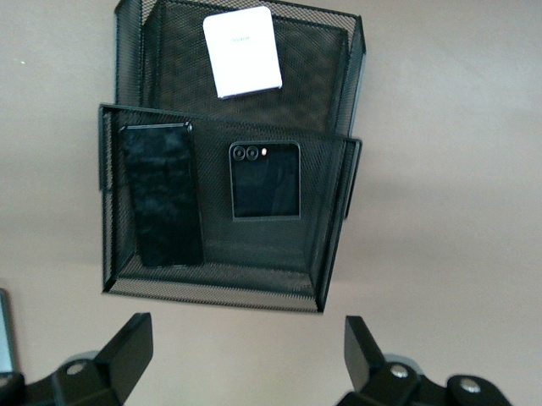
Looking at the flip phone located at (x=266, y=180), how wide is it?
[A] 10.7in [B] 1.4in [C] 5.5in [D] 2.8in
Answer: D
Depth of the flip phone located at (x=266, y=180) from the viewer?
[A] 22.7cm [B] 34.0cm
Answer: B
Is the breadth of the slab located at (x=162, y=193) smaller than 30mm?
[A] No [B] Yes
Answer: A
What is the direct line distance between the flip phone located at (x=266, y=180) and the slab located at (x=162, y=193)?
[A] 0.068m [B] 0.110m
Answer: B
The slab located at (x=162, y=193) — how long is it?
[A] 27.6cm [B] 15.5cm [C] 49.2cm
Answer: B
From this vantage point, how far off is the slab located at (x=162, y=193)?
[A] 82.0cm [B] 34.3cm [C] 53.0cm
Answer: B
